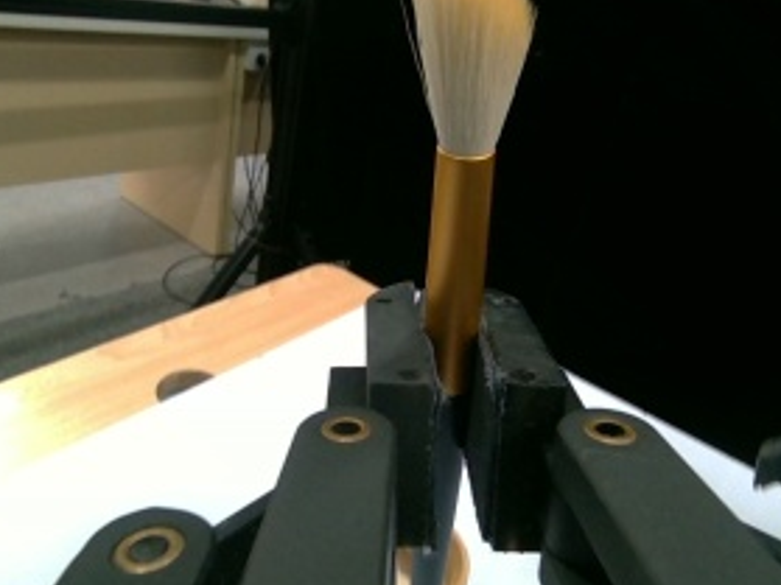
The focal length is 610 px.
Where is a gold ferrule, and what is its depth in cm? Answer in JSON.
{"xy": [463, 194], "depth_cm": 8.7}
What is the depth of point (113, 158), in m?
1.598
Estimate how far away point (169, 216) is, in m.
2.099
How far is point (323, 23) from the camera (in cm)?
135.0
